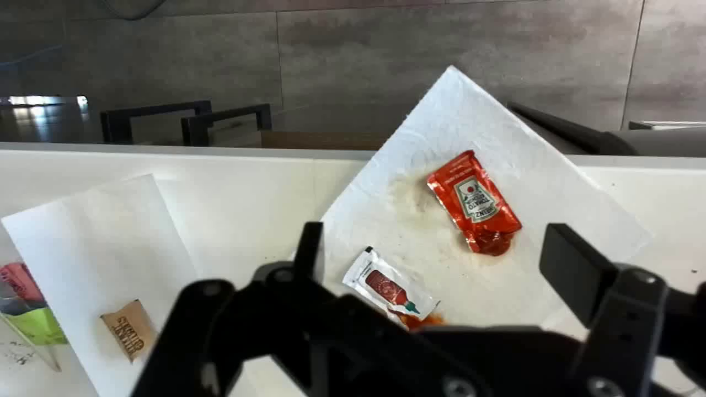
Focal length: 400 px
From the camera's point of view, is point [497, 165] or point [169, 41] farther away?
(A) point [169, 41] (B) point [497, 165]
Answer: (A) point [169, 41]
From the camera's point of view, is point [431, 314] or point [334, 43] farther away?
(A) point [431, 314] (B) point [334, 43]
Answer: (B) point [334, 43]
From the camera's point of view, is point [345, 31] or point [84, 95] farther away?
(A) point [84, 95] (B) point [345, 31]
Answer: (A) point [84, 95]
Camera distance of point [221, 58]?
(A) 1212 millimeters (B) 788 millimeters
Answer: (A) 1212 millimeters
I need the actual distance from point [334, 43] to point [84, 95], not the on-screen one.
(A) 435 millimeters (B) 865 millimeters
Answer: (B) 865 millimeters
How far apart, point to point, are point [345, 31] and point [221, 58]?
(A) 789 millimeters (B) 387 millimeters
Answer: (B) 387 millimeters
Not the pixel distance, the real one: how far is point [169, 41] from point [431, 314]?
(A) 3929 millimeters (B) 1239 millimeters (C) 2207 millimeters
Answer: (B) 1239 millimeters
